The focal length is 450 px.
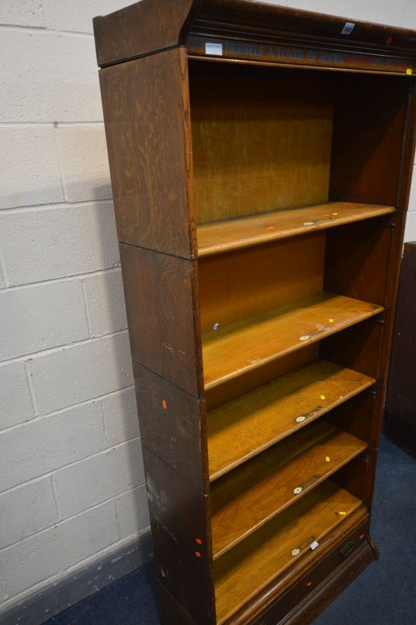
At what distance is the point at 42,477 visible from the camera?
1.51m

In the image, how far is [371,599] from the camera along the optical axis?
5.44ft

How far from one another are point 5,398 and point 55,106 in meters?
0.85

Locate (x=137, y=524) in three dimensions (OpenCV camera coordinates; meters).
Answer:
(-0.29, 0.86, 1.80)

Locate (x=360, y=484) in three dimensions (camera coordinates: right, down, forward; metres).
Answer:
(0.61, 0.69, 1.78)

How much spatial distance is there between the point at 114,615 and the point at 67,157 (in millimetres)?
1600

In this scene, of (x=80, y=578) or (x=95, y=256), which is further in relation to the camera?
(x=80, y=578)

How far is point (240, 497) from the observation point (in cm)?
150

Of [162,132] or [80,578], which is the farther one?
[80,578]

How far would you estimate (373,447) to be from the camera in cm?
169

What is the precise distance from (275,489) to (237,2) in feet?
4.49

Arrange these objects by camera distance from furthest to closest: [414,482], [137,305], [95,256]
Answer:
1. [414,482]
2. [95,256]
3. [137,305]

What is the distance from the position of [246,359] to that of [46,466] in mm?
803

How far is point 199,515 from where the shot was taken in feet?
3.88

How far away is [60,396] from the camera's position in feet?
4.80

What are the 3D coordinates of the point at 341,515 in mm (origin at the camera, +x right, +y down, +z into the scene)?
(515, 785, 1718)

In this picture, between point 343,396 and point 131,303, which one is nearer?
point 131,303

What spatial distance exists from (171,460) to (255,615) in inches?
24.9

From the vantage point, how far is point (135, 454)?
1700mm

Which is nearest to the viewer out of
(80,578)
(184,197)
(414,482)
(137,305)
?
(184,197)

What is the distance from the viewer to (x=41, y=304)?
53.0 inches

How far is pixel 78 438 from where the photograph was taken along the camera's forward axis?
154 cm

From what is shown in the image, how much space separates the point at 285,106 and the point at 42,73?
0.71 meters
